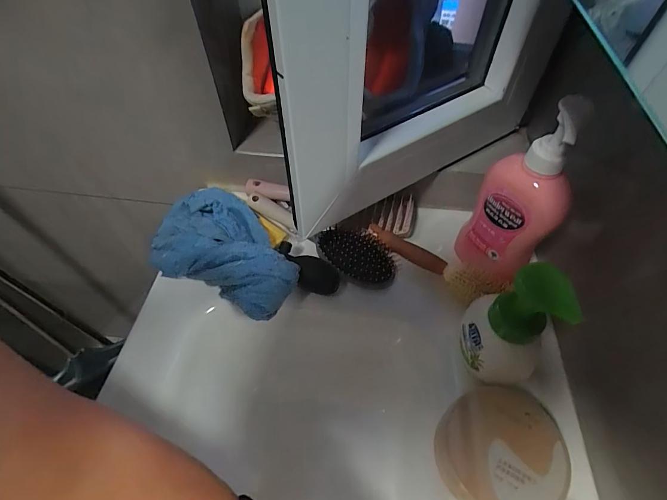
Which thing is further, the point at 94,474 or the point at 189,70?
the point at 189,70

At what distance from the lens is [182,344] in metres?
0.461

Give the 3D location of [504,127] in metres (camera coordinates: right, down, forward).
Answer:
(0.243, -0.174, 0.515)

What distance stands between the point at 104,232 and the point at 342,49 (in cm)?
89.2

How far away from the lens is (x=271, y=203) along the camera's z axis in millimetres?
531

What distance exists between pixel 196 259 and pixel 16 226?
22.88 inches

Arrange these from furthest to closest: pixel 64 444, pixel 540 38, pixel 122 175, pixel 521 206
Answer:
pixel 122 175
pixel 540 38
pixel 521 206
pixel 64 444

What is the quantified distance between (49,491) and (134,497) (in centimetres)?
4.8

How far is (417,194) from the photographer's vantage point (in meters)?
0.519

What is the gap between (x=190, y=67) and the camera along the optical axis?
1.476ft

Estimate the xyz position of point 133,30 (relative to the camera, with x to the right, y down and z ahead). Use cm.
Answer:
(-23.2, -25.4, 42.0)

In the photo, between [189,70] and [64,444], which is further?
[189,70]

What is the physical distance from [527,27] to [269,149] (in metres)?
0.339

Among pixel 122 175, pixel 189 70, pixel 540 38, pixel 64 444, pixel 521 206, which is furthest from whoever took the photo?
pixel 122 175

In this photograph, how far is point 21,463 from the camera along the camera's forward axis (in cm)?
20.2

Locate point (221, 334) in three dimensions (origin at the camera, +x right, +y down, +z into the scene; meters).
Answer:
(-0.146, 0.109, 0.471)

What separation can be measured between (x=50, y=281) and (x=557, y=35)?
1.125 metres

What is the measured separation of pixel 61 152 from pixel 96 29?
0.803ft

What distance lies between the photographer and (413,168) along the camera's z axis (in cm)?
45.6

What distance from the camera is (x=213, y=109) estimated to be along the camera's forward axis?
0.518m

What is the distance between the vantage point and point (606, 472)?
1.148ft

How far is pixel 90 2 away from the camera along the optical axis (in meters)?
0.399
